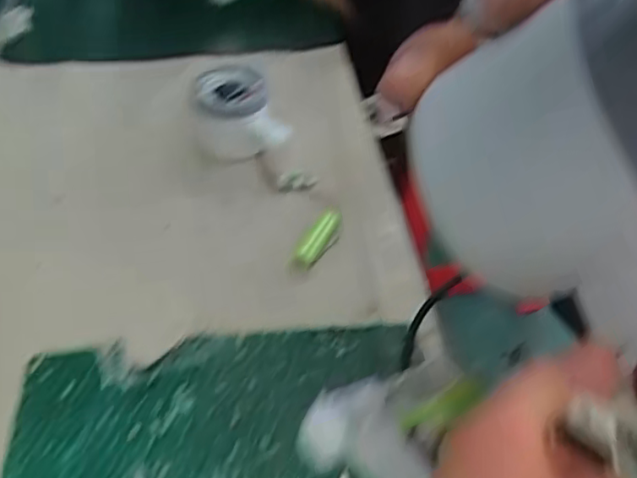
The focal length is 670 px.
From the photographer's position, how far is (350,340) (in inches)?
15.94

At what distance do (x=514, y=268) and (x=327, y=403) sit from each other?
0.256 metres

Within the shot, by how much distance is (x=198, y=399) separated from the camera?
1.243 ft

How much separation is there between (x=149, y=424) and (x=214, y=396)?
38mm

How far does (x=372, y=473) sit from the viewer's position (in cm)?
35.2

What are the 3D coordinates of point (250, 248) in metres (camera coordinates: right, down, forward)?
(-0.050, 0.007, 0.493)

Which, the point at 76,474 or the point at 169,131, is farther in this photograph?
the point at 169,131

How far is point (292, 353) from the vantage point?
1.309ft

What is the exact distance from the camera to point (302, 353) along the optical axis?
39.9cm

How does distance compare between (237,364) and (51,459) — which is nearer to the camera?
(51,459)

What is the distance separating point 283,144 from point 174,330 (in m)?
0.161

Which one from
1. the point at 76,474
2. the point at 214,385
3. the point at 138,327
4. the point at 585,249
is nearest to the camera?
the point at 585,249

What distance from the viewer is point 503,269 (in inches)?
5.54

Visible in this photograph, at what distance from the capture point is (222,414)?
374 millimetres

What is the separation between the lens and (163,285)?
48.4cm

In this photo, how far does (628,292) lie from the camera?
0.135 m

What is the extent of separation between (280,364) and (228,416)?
4.4cm

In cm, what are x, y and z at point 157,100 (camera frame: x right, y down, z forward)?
(-15.4, -13.3, 64.1)

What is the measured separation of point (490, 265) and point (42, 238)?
0.425 m

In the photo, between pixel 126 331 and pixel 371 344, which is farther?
pixel 126 331

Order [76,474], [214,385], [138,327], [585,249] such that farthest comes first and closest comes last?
[138,327]
[214,385]
[76,474]
[585,249]

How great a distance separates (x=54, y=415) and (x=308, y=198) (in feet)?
0.768

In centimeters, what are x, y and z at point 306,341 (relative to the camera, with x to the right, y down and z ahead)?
(-0.7, 6.2, 40.3)
